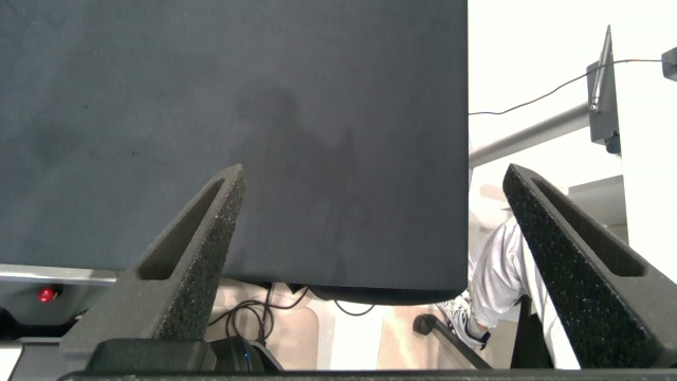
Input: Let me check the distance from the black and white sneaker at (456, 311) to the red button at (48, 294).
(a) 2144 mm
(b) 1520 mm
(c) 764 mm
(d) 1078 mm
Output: (d)
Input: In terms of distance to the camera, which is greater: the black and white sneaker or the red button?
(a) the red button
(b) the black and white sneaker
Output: (b)
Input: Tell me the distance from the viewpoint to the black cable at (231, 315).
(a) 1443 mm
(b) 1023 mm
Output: (b)
